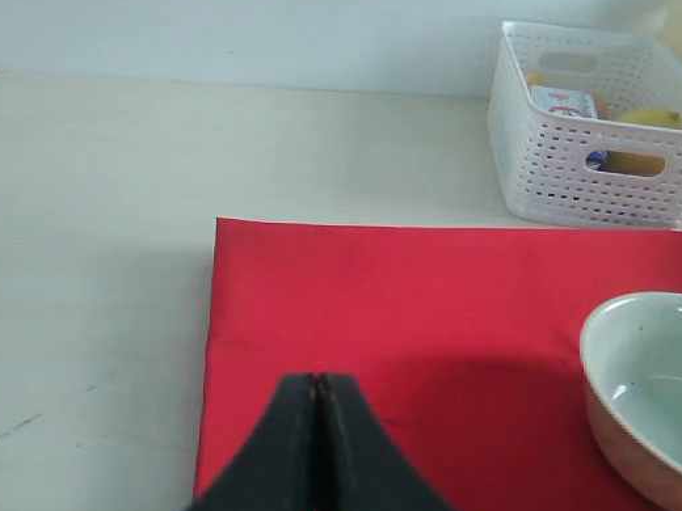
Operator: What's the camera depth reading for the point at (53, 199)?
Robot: Looking through the camera, the point at (53, 199) is about 459 mm away.
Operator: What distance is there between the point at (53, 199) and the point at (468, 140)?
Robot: The estimated distance from the point at (468, 140) to the point at (53, 199) is 360 mm.
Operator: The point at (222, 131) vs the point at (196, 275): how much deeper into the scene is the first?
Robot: The point at (222, 131) is more remote from the camera than the point at (196, 275) by 162 mm.
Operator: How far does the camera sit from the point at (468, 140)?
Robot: Measured from the camera, the point at (468, 140) is 600 mm away.
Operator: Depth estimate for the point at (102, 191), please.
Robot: The depth of the point at (102, 191) is 474 mm.
